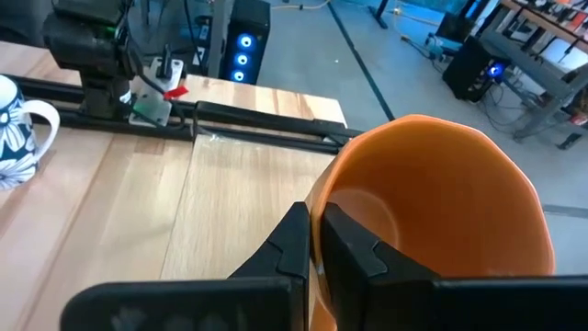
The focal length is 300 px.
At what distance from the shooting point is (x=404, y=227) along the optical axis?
0.500 feet

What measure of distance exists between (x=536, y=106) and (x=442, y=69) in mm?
1073

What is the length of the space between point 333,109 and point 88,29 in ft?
1.41

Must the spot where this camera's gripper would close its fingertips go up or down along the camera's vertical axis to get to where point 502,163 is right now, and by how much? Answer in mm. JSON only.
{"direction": "up", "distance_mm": 19}

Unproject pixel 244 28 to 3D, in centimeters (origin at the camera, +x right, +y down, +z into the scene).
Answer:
(-27.3, -77.0, 169.6)

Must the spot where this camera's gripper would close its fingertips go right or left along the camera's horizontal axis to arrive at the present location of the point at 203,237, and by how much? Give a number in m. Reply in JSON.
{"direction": "left", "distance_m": 0.069}

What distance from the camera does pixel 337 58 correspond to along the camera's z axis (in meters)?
2.98

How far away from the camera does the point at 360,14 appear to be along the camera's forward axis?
422.1 centimetres

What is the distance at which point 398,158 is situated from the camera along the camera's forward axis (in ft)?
0.44

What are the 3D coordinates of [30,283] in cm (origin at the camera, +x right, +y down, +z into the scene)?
(-24.4, 11.2, 27.6)

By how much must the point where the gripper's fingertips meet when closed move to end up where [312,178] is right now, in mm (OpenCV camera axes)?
(7, -5, 150)

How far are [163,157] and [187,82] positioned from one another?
0.658ft

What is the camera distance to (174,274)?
17.6cm

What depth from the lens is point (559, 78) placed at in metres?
2.52

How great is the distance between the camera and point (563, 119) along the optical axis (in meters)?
2.71

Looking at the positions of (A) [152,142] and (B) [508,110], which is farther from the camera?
(B) [508,110]

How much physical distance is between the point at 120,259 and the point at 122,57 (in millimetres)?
232

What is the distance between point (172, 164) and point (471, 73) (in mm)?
3306

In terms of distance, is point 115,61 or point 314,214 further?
point 115,61

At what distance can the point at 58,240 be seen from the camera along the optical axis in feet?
1.01

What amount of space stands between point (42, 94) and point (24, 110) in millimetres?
165

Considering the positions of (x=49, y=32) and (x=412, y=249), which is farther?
(x=49, y=32)

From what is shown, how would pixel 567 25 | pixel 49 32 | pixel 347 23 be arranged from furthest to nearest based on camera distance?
pixel 347 23 > pixel 567 25 > pixel 49 32

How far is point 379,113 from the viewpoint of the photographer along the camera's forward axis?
7.969ft

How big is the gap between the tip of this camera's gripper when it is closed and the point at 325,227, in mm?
17

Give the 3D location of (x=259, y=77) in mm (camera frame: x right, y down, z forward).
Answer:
(-262, -674, 2353)

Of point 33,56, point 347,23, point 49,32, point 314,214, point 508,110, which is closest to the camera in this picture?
point 314,214
